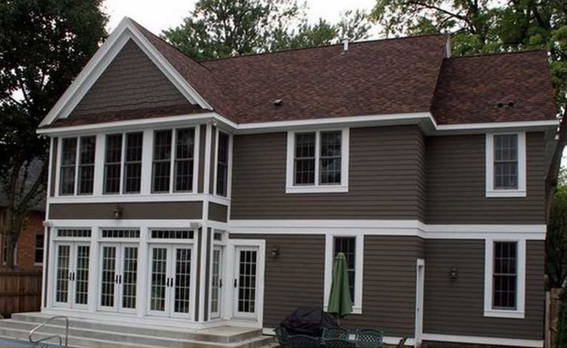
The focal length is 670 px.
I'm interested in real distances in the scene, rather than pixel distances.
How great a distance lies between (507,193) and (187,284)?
308 inches

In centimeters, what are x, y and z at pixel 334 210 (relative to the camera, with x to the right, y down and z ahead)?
(121, 86, 1587)

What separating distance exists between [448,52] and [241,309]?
9.20 metres

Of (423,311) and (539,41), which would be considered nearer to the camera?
(423,311)

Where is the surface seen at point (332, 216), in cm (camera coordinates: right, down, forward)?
(115, 100, 1586)

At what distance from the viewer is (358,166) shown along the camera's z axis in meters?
15.8

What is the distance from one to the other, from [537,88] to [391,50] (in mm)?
3894

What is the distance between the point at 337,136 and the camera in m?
16.2

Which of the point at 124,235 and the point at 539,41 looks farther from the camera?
the point at 539,41

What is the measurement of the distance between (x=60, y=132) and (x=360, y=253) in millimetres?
8458

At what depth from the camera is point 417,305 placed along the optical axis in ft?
51.6

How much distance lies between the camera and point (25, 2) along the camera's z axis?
2132cm

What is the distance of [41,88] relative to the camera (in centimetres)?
2233

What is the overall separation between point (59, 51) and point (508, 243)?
51.1 ft

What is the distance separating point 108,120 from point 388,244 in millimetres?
7617

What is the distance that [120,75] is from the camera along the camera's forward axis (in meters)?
17.4

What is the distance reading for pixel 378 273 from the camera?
15238mm

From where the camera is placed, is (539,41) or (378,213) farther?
(539,41)

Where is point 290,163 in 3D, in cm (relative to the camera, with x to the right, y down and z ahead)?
(18, -26, 1644)

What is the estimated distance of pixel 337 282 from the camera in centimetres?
1453

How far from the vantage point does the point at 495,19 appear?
26.3m
